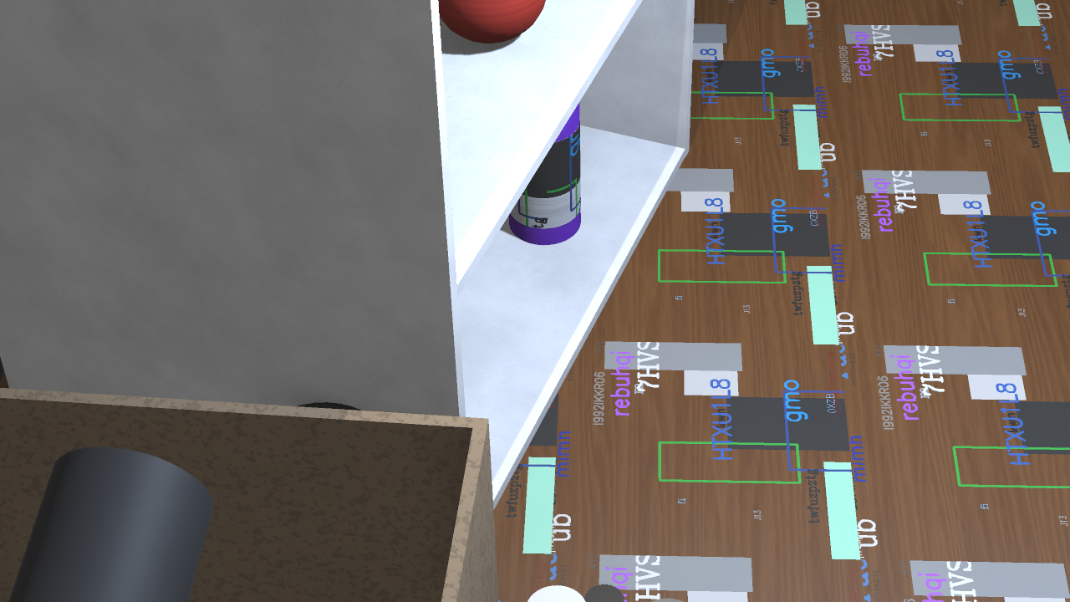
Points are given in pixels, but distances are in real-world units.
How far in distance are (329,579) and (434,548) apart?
64 mm

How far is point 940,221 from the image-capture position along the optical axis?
137.7 cm

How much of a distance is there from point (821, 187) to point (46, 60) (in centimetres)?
59.6

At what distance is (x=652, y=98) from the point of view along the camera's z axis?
1.412 metres

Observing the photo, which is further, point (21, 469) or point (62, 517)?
point (21, 469)

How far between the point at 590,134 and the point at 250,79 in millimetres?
502

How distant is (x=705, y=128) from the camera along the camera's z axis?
1.461m

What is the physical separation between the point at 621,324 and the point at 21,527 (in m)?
0.441

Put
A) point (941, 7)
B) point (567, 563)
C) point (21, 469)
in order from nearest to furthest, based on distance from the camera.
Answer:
point (21, 469) → point (567, 563) → point (941, 7)

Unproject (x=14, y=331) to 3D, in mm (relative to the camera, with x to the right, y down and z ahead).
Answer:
(-311, 18, 1191)

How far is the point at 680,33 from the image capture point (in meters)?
1.365

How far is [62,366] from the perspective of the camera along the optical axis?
1.196 meters

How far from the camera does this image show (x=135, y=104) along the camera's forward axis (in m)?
1.021

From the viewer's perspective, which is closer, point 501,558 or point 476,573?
point 476,573

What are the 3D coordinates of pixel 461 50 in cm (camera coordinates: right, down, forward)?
(-4.4, -14.9, 118.5)

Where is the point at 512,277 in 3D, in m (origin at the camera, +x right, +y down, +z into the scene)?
(-0.015, -0.016, 1.333)

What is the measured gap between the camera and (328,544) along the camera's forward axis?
3.304ft

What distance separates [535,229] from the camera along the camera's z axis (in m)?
1.348

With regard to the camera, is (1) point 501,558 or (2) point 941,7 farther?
(2) point 941,7

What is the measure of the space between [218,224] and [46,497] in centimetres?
20.5

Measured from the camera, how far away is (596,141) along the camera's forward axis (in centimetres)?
143.9

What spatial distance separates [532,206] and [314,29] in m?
0.412

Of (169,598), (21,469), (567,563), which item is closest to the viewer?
(169,598)
